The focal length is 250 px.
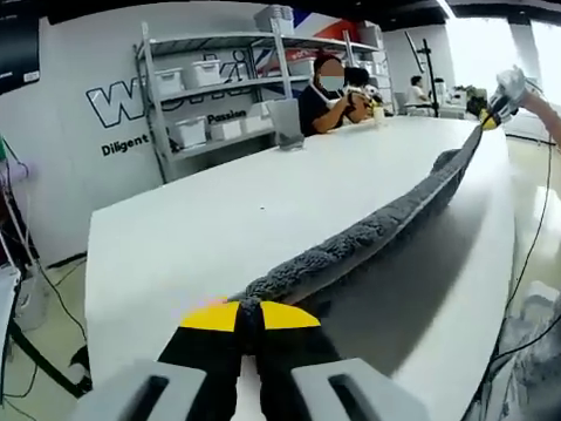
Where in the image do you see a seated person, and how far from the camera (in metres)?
[326,99], 1.598 metres

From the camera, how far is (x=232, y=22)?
99.14 inches

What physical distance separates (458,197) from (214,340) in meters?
0.65

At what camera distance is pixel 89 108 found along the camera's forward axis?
69.44 inches

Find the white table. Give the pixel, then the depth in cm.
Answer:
(206, 228), 59.6 cm

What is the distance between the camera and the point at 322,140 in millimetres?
1351

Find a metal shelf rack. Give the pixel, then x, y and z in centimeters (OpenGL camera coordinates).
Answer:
(211, 88), at (-61.3, 109.8, -198.2)

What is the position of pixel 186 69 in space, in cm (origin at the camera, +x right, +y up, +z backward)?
(-87.0, 132.4, -194.6)

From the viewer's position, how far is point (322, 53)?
3.63 meters

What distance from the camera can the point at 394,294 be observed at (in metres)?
0.31

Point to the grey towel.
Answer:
[382,228]

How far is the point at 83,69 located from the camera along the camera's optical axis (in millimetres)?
1578

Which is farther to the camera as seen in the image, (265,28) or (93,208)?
(265,28)

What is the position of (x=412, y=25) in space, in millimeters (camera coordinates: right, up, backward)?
(3271, 4157, -3938)

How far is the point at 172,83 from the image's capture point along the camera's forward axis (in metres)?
1.86

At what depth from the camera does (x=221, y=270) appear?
435 mm

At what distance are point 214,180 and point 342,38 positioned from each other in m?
4.74

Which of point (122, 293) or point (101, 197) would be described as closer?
point (122, 293)

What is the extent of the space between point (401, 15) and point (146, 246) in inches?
247.39

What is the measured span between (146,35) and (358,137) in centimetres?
189.5

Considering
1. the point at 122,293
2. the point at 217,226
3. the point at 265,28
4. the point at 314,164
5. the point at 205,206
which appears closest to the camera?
the point at 122,293
